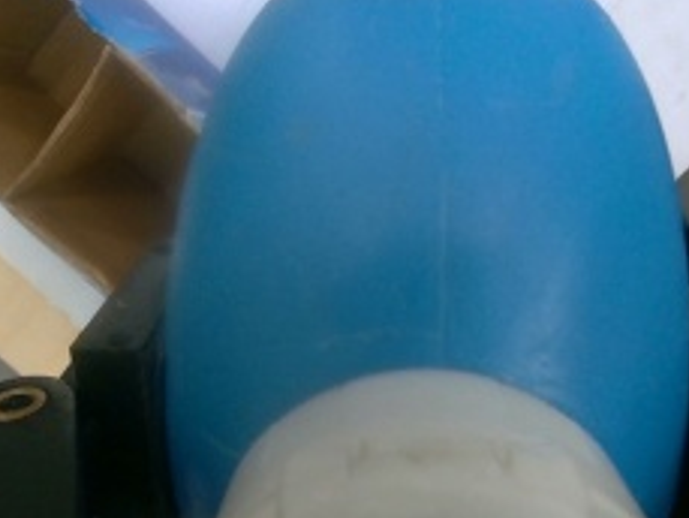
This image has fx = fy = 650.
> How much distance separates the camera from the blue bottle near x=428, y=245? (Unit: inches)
2.6 in
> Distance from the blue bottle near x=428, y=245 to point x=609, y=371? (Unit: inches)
0.9 in
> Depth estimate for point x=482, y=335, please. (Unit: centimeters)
6.5 cm
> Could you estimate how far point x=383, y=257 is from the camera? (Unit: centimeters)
6.7 cm
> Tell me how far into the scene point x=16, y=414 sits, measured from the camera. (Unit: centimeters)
6.6 cm
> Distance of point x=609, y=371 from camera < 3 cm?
no
